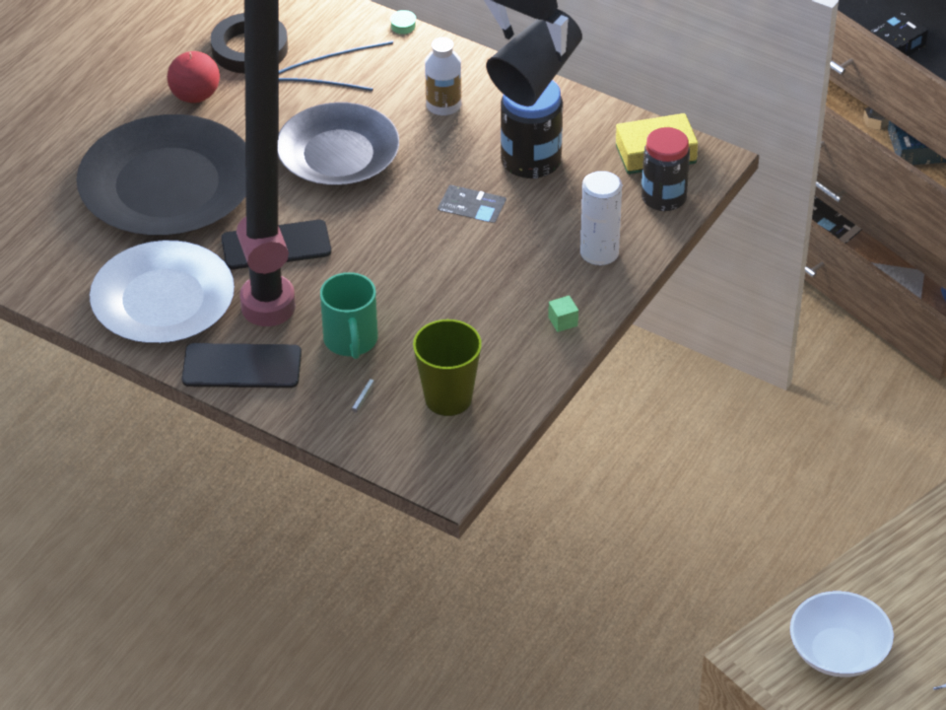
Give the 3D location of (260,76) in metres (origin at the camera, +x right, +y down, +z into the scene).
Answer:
(-0.261, -0.342, 3.127)

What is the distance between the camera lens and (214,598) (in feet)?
12.946

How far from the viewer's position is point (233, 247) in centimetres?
351.7

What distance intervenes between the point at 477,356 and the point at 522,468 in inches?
35.56

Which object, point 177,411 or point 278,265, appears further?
point 177,411

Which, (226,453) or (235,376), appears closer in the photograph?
(235,376)

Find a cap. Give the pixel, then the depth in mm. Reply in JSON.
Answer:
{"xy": [403, 22], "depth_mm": 3840}

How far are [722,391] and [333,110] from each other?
0.920 metres

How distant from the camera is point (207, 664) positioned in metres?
3.859

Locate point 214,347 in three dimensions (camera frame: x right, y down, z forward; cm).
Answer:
(-34.4, -1.0, 338.5)

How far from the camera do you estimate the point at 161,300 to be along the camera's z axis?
345.3 cm

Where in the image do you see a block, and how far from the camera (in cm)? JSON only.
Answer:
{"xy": [563, 314], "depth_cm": 339.3}

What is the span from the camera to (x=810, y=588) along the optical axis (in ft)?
8.948

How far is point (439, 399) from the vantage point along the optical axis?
10.766 feet

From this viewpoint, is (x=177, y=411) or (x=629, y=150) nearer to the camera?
(x=629, y=150)

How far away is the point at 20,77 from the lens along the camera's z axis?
12.406ft

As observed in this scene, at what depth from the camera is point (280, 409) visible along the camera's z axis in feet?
10.889

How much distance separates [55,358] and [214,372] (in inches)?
39.93

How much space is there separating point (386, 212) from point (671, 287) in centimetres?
80.1
